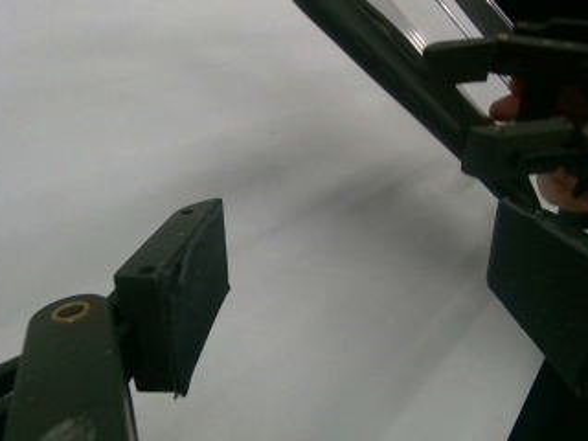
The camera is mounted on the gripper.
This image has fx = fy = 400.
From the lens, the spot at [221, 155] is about 9 in away.
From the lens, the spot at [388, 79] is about 6 in away.
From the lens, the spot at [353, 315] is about 9 in away.
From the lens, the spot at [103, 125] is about 8 in away.
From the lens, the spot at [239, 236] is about 9 in away.
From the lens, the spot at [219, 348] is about 8 in away.
